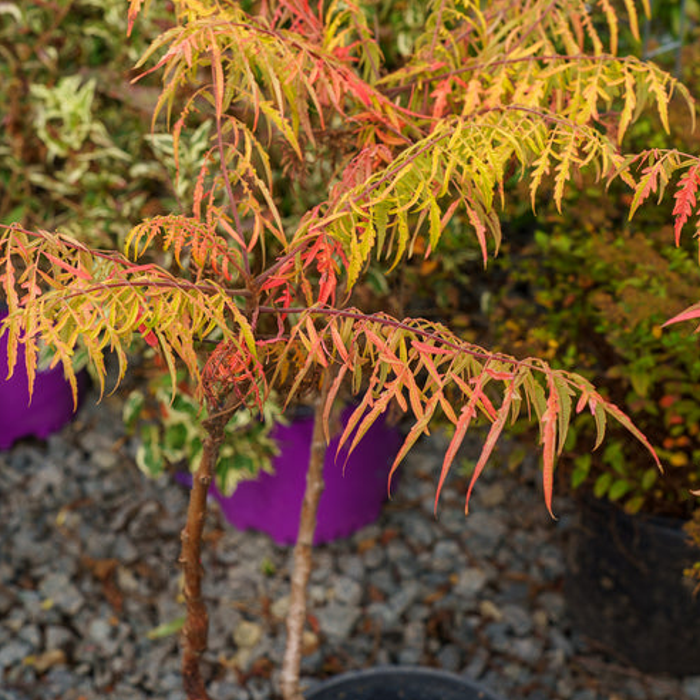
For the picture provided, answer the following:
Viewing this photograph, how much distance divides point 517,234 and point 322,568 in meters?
1.54

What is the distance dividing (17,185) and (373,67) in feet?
6.53

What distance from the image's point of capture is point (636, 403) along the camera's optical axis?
1994 millimetres

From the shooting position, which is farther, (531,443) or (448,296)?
(448,296)

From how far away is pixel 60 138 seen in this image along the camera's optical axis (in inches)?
113

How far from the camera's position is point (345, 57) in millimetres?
1472

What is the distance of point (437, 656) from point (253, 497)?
742 millimetres

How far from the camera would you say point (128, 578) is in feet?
9.06

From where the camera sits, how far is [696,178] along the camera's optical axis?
1165mm

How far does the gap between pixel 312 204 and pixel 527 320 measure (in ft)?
2.33

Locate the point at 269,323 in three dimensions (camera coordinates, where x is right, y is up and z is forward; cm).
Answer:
(-24, 8, 265)

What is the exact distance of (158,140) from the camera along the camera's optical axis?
2406mm

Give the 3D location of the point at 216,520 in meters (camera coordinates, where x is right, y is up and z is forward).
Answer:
(-0.45, -0.57, 3.02)

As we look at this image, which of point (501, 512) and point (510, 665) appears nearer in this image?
point (510, 665)

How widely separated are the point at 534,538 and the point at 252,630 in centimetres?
94

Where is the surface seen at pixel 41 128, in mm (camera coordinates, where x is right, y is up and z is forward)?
(-990, 711, 2872)

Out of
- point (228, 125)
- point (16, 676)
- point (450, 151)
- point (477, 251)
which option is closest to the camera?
point (450, 151)

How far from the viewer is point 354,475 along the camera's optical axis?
2.80 meters

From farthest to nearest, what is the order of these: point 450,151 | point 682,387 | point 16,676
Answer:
point 16,676, point 682,387, point 450,151

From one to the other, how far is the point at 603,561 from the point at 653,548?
0.17 metres

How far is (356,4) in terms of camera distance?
4.86 ft

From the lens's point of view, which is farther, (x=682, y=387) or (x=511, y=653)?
(x=511, y=653)

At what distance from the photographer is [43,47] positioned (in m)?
3.01
